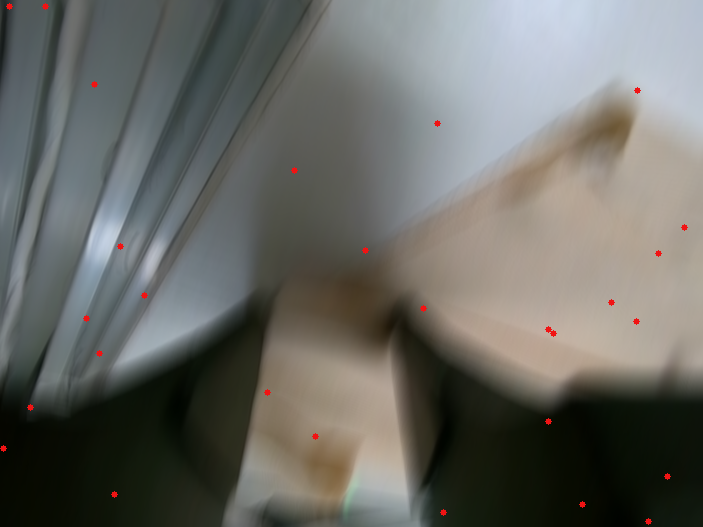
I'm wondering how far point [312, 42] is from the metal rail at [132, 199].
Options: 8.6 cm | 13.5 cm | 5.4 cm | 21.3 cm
8.6 cm
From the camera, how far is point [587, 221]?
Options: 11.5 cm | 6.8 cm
11.5 cm
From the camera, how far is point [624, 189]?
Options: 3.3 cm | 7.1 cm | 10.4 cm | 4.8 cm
10.4 cm
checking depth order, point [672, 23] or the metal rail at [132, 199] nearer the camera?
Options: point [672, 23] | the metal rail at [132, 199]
point [672, 23]
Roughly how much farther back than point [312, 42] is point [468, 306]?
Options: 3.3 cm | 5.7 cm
5.7 cm
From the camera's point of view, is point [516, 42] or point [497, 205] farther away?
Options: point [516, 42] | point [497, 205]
point [497, 205]
